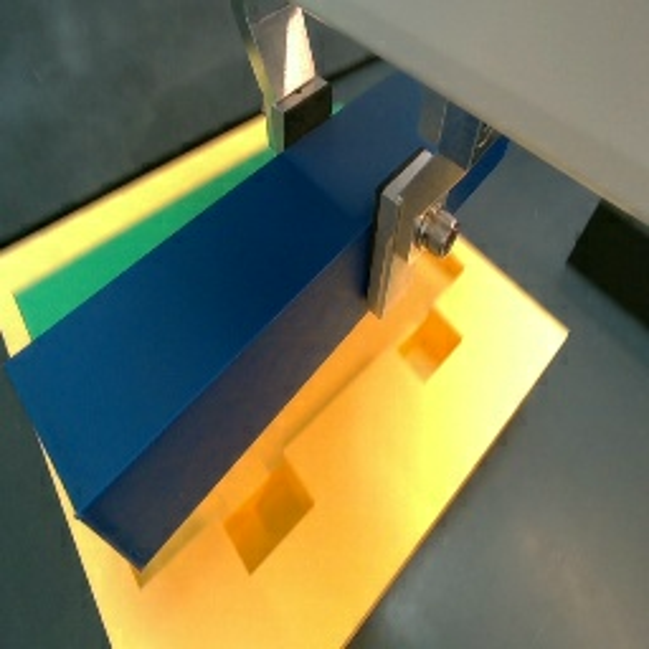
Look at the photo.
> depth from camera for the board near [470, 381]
19.5 centimeters from the camera.
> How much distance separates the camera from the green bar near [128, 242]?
Approximately 19.2 centimeters.
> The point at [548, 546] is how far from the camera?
Roughly 21.1 centimeters.
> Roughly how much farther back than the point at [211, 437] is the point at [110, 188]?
Estimated 22.7 centimeters.
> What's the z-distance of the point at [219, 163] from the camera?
I'd estimate 26.8 centimeters.
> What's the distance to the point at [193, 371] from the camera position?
Roughly 8.8 centimeters from the viewpoint.
